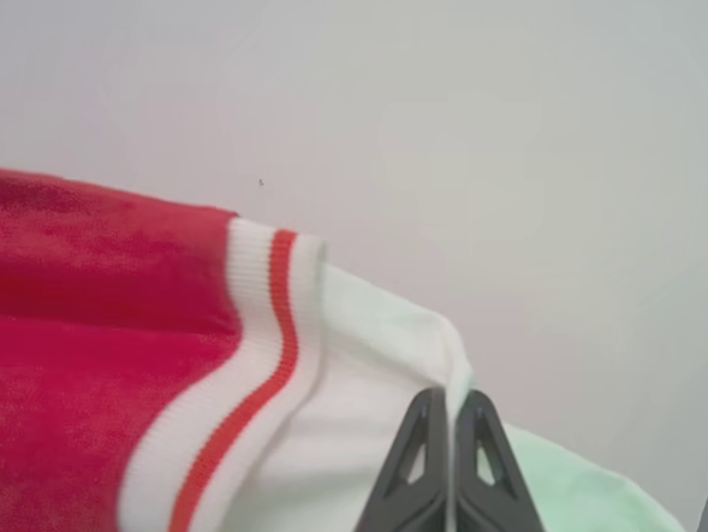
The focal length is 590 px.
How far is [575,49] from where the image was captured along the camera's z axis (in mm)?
241

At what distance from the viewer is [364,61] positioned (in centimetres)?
24.9

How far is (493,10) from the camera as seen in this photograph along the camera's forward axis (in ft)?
0.793

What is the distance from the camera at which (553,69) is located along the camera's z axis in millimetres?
244

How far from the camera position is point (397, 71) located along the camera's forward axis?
0.818 feet
